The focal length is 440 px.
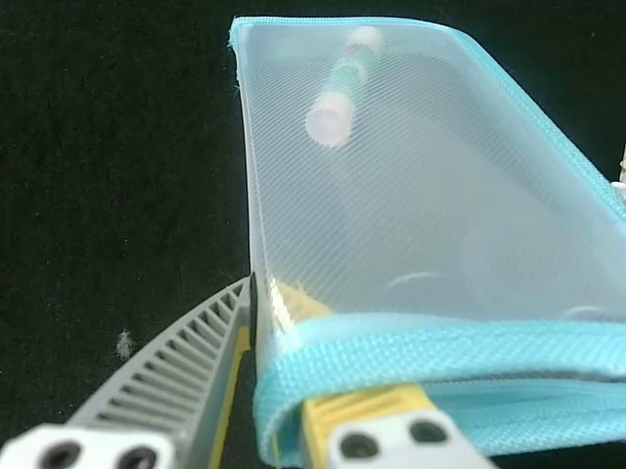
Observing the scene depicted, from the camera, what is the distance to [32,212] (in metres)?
0.23

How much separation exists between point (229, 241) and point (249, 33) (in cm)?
11.3

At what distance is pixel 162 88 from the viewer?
24.4cm

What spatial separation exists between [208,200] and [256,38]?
0.09 m

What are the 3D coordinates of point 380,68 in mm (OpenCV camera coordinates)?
(41, -84, 232)

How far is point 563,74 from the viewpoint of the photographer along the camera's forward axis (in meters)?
0.25

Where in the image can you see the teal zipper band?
(430,348)

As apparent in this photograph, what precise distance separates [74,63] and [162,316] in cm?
14.7

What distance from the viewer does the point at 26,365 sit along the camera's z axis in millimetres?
218

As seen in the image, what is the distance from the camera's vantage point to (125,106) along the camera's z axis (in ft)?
0.79

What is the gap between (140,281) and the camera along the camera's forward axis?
0.23 meters

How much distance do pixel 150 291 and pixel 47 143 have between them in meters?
0.10

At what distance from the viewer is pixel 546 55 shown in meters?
0.25

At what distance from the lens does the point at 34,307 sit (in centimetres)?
22.3

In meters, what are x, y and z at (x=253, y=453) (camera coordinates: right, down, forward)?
(-0.023, 0.107, 0.213)
